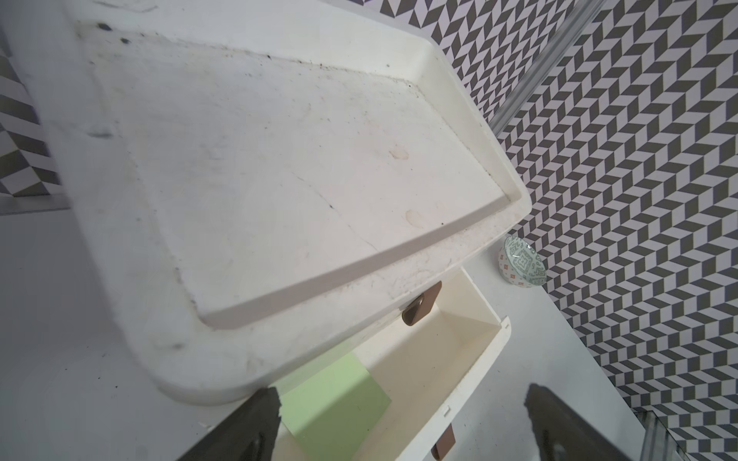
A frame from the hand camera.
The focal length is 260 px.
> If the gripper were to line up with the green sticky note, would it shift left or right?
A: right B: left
B
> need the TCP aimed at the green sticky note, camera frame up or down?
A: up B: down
B
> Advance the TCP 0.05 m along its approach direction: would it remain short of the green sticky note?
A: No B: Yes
B
